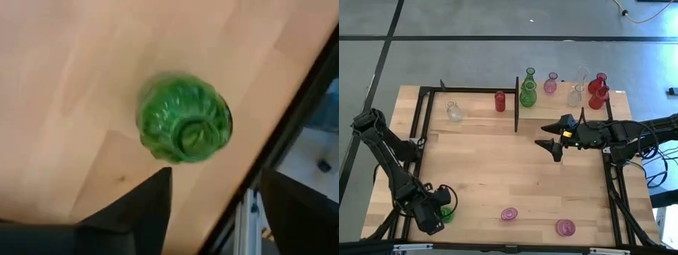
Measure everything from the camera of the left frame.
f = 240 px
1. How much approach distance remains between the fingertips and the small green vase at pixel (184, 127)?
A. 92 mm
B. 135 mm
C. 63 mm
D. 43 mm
D
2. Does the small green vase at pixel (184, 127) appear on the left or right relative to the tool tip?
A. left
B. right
A
